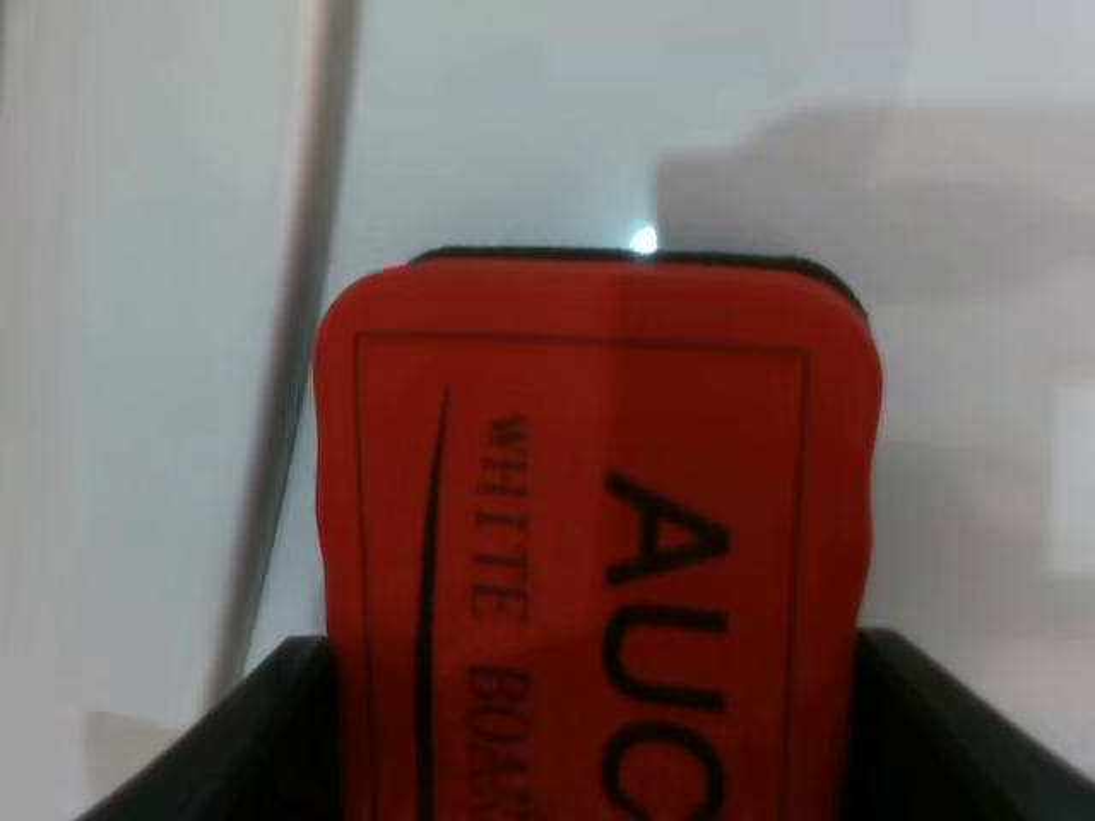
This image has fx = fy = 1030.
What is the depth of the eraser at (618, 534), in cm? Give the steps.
Real span ≈ 4.9 cm
Opposite edges: (320, 534), (870, 534)
Span in pixels = 870 − 320 = 550 px
Depth = focal length × real span ÷ span in pixels = 1030 × 4.9 ÷ 550 = 9.2 cm
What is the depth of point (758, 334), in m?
0.087
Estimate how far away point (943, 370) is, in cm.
11.1
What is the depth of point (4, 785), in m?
0.140
